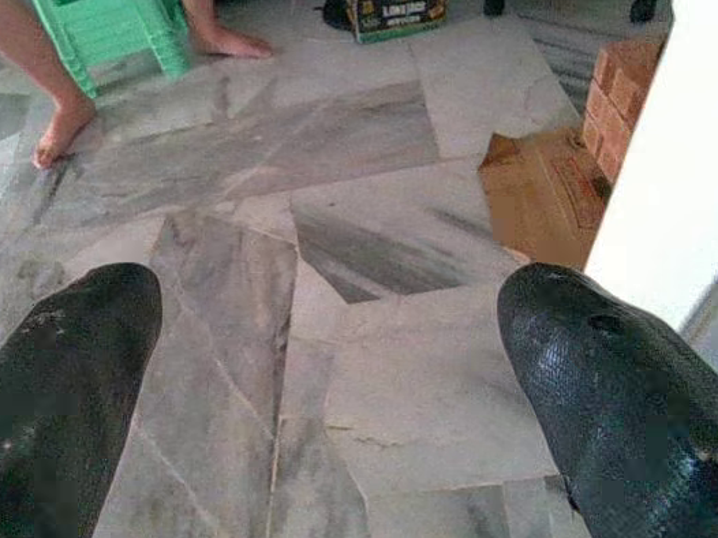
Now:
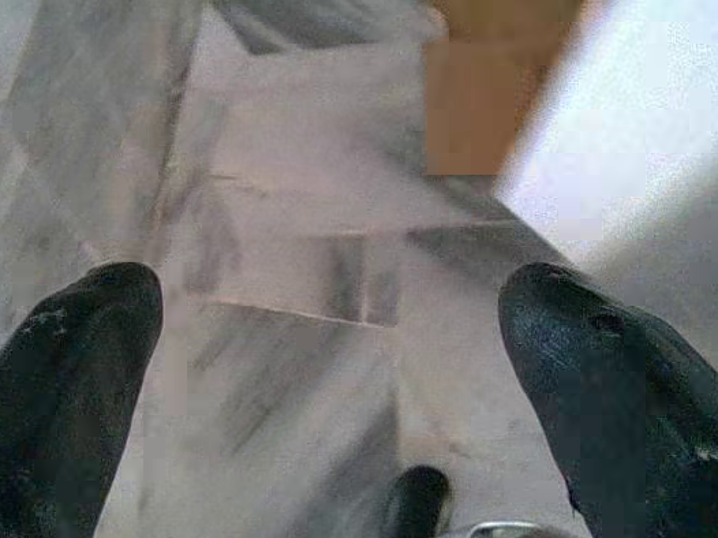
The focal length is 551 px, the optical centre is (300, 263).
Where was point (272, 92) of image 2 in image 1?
[374, 338]
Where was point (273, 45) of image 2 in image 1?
[368, 293]
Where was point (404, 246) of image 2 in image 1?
[545, 496]
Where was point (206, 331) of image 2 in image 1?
out of view
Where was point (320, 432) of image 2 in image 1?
out of view
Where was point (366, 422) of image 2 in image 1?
out of view
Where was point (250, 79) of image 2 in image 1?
[351, 327]
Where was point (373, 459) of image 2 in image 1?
out of view
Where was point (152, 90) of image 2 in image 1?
[256, 343]
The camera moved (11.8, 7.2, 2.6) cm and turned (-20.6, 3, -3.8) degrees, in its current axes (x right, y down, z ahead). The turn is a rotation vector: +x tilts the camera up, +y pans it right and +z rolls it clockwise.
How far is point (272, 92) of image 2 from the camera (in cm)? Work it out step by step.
Match in image 1: (374, 338)
Lens distortion: small
Without the rotation = (374, 338) rotated by (20.6, -3, 3.8) degrees = (347, 141)
Parallax in x = 347 − 272 = 75 px
Pixels from centre = 347 − 300 = 47 px
Depth = (focal length × move right − pixels from centre × move ahead) ÷ parallax = (551 × 11.8 − 47 × 2.6) ÷ 75 = (6501.8 − 122.2) ÷ 75 = 6379.6 ÷ 75 = 85.1 cm
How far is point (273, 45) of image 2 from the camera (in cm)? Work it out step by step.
Match in image 1: (368, 293)
Lens distortion: small
Without the rotation = (368, 293) rotated by (20.6, -3, 3.8) degrees = (346, 94)
Parallax in x = 346 − 273 = 73 px
Pixels from centre = 346 − 300 = 46 px
Depth = (focal length × move right − pixels from centre × move ahead) ÷ parallax = (551 × 11.8 − 46 × 2.6) ÷ 73 = (6501.8 − 119.6) ÷ 73 = 6382.2 ÷ 73 = 87.4 cm
